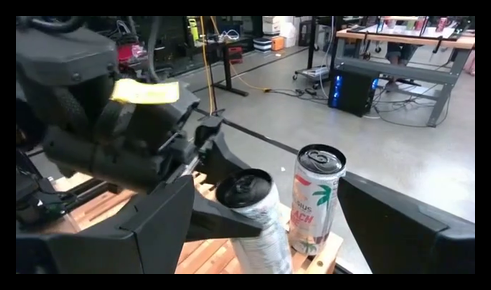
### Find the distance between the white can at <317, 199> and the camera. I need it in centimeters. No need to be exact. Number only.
26

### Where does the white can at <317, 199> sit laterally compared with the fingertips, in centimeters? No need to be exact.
right: 6

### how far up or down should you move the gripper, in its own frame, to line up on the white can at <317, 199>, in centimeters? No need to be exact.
down: 9

